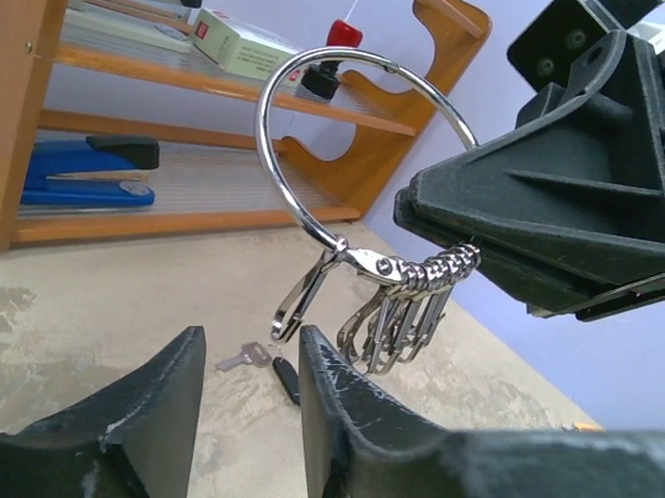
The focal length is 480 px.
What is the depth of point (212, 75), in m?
0.39
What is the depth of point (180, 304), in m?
0.40
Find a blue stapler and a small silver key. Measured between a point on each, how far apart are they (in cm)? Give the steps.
Blue stapler: at (97, 153), depth ≈ 40.9 cm
Small silver key: at (253, 353), depth ≈ 39.1 cm
Gap in the image plane ≈ 21.5 cm
Depth gap = 40.9 - 39.1 = 1.8 cm
Distance = √(gap in the image plane² + depth gap²) = √(21.5² + 1.8²) = 21.6 cm
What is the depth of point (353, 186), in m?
0.69
